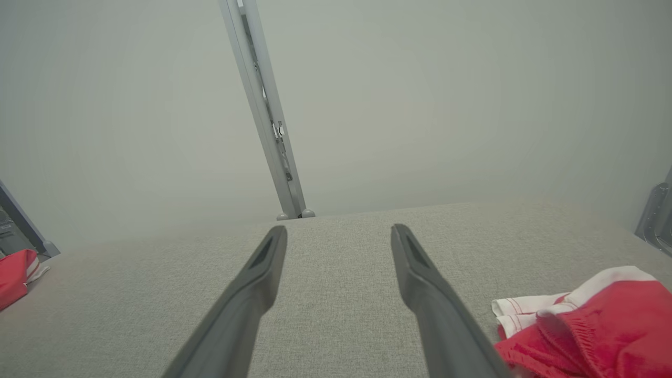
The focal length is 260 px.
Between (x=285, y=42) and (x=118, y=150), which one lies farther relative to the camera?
(x=118, y=150)

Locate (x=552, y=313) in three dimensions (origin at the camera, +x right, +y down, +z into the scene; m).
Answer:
(0.159, 0.077, 0.184)

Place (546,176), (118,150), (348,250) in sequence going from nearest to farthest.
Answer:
(348,250), (546,176), (118,150)

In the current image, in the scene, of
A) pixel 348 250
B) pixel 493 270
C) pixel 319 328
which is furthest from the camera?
pixel 348 250

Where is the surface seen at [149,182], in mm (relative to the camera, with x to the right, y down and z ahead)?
(-575, -83, 788)

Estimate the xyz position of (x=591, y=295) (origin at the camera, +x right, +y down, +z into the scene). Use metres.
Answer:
(0.192, 0.065, 0.186)

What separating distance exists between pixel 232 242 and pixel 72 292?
0.792ft

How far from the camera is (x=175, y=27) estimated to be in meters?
0.582

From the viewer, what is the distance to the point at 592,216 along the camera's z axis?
0.354 meters

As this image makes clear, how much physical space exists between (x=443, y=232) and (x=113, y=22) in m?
0.860

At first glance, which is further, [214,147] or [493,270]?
[214,147]

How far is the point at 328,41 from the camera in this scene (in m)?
0.573

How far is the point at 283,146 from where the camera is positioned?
27.73 inches

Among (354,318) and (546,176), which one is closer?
(354,318)

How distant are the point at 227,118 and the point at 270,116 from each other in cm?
11.2

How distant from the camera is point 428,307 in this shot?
74mm

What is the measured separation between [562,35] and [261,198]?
31.97 inches

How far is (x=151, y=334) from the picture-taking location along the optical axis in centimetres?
27.2

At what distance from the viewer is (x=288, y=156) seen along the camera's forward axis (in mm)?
715

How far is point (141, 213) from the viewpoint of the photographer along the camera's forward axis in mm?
848

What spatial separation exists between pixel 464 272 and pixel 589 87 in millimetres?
595

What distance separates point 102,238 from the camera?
91.7 cm

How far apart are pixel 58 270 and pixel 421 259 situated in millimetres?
663
